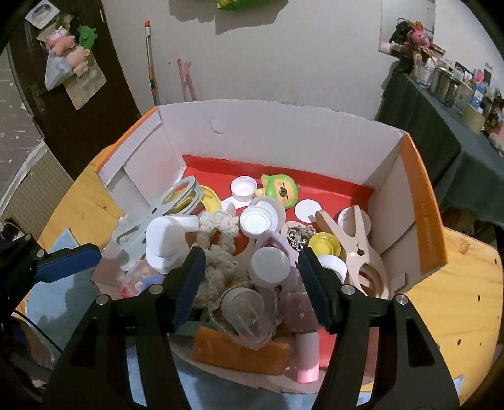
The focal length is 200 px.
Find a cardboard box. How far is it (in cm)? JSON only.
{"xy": [323, 141], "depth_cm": 18.0}
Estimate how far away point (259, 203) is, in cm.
19.4
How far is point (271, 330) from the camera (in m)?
0.111
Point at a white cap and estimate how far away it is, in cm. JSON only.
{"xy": [270, 266], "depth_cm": 14.1}
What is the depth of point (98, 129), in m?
1.067
